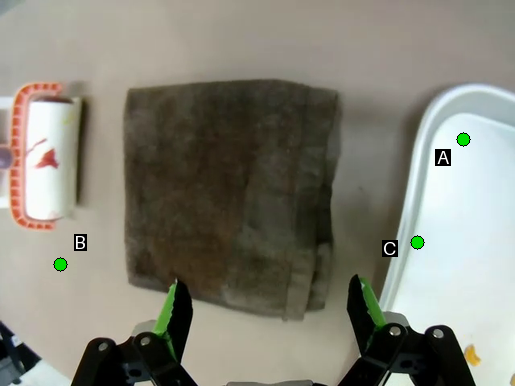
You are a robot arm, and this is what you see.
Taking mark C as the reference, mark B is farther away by 4 in.
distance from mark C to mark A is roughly 3 in
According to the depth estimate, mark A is 6 in from the camera.
